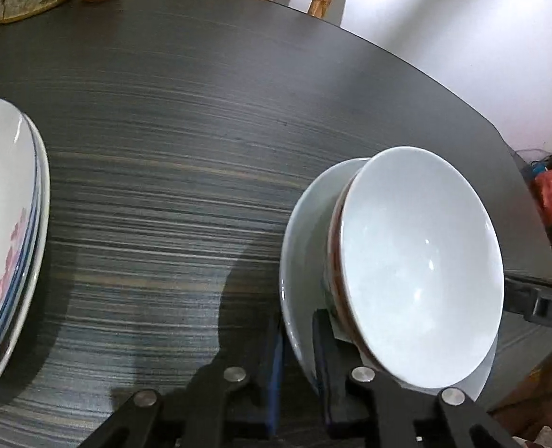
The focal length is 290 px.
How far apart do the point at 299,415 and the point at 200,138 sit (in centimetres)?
18.3

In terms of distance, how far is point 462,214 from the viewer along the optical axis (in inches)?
5.43

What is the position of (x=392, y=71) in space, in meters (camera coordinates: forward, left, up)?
(0.414, -0.187, 0.258)

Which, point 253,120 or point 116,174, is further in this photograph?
point 253,120

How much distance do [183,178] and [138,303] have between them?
0.263ft

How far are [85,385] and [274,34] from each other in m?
0.39

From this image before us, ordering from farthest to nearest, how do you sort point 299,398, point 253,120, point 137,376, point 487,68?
point 487,68
point 253,120
point 299,398
point 137,376

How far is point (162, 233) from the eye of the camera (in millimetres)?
153

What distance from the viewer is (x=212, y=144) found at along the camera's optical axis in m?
0.19

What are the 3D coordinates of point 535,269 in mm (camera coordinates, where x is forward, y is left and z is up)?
(346, -433, -71)

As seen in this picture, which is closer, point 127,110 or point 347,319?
point 347,319

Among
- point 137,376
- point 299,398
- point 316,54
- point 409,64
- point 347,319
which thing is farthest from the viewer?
point 409,64

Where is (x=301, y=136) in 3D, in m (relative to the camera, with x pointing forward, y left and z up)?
(0.233, -0.021, 0.072)

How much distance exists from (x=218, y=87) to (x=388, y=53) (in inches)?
16.32

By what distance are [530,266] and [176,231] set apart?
0.50 metres

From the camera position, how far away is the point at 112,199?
0.490 ft

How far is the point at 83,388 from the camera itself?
99mm

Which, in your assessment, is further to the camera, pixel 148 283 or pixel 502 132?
pixel 502 132

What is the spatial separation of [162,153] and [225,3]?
29.6cm

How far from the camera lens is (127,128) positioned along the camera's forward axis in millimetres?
174

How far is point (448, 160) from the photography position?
0.34 meters

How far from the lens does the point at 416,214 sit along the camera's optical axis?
14.0 cm

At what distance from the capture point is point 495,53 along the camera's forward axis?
566 mm
